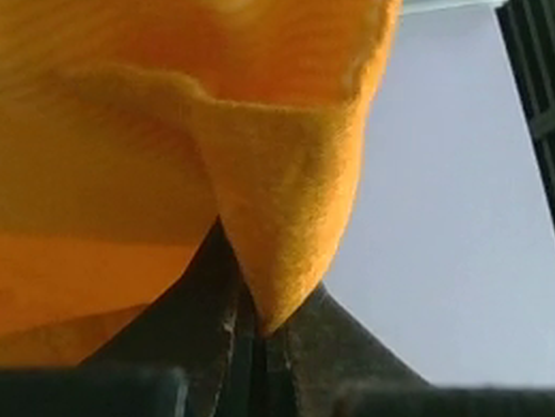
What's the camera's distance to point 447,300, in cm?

The depth is 99 centimeters.

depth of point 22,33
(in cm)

It's roughly 13 centimeters from the lens.

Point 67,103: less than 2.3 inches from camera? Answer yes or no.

no

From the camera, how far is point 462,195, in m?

1.01 meters.

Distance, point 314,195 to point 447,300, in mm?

I'd say 902 millimeters.

